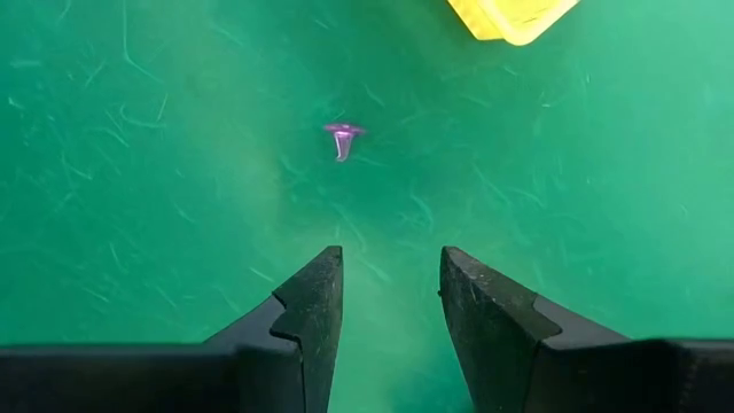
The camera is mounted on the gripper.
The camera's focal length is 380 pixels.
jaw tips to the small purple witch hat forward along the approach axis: 13 centimetres.
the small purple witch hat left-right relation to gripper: Left.
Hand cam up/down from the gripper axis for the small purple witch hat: Up.
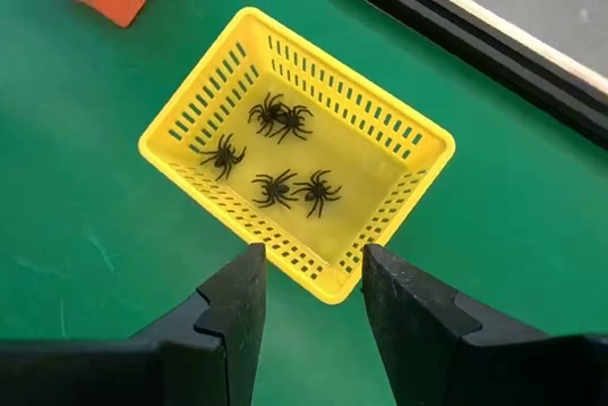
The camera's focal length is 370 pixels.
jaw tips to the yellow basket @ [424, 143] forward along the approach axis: 12 centimetres.
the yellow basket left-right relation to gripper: Right.
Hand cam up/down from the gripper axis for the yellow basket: Up.
